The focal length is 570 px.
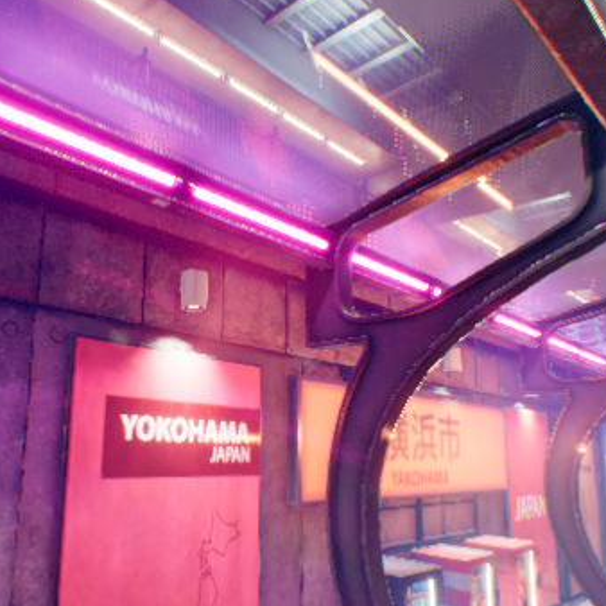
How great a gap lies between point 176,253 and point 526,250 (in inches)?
139

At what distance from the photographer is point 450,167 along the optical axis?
6530 mm

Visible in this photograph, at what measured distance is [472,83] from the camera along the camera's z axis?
1787 centimetres

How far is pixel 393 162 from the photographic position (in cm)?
2217

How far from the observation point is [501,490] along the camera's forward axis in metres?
12.1

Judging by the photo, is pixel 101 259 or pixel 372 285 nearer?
pixel 101 259

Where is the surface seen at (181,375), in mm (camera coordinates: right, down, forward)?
(-1343, 805, 6122)

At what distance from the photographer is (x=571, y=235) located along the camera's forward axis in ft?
18.6

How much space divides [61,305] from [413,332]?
3641mm

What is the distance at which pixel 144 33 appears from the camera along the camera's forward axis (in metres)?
14.7

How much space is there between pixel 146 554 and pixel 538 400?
12.3m

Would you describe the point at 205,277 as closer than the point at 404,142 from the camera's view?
Yes

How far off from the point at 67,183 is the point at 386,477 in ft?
20.5

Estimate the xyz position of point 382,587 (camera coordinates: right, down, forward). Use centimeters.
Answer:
(81, 302, 611)

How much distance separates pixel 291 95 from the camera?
58.3 feet

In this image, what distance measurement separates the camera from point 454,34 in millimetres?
15842

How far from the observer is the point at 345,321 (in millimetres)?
6934

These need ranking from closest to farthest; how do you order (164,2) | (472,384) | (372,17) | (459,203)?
(472,384) → (164,2) → (372,17) → (459,203)

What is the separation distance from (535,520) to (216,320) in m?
10.4

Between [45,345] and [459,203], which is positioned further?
[459,203]

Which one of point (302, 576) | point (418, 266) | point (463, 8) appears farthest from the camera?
point (463, 8)

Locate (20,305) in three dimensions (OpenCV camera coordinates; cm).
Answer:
(-259, 2, 490)

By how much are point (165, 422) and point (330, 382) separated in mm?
2861
